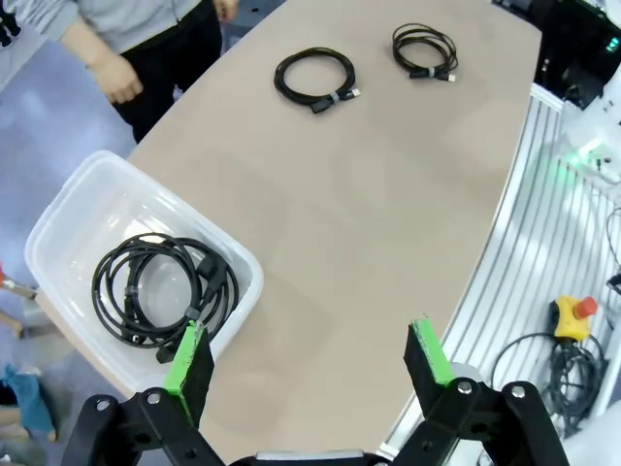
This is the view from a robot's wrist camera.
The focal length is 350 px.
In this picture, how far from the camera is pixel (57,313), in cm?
around 47.5 cm
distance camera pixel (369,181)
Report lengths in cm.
around 53.8 cm
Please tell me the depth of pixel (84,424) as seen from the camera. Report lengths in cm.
around 7.4 cm
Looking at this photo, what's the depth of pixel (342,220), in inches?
around 20.3 in
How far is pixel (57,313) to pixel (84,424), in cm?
around 54.3 cm
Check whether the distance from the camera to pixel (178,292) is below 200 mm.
no
